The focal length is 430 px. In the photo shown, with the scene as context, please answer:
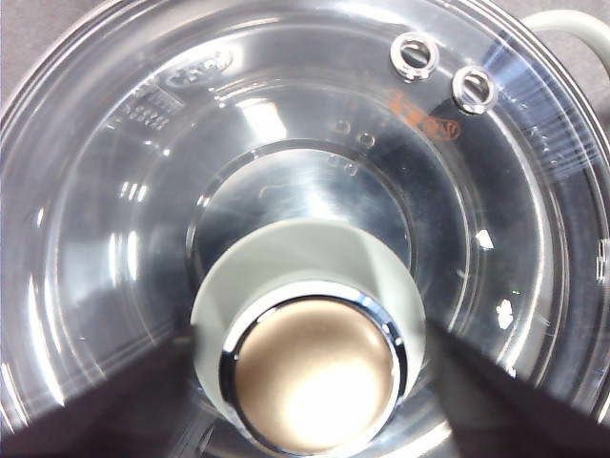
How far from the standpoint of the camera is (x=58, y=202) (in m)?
0.167

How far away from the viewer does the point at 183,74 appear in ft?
0.551

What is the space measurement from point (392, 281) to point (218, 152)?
136 mm

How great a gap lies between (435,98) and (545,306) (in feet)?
0.328

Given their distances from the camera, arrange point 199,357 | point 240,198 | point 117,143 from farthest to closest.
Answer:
point 240,198, point 117,143, point 199,357

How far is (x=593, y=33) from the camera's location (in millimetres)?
169

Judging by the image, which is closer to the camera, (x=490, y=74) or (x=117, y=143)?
(x=490, y=74)

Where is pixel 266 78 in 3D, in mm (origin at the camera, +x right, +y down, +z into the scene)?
(-21, -63, 182)

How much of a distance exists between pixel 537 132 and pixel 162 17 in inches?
5.50

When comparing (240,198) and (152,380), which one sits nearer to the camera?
(152,380)

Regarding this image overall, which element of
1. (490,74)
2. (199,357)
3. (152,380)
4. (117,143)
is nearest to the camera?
(152,380)

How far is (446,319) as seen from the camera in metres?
0.242

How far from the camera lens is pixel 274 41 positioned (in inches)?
6.43

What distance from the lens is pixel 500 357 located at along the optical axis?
208 millimetres

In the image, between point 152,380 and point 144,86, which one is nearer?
point 152,380

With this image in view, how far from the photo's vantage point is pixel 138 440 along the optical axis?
0.288 feet

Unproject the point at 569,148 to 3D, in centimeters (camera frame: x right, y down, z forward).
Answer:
(9.5, -3.0, 16.3)

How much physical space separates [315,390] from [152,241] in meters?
0.154

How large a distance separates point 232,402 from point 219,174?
0.501 feet

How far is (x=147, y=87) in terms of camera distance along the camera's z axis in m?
0.165

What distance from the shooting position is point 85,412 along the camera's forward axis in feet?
0.258

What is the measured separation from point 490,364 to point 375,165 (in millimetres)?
154

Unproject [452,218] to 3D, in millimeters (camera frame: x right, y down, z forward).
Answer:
(71, -5, 229)
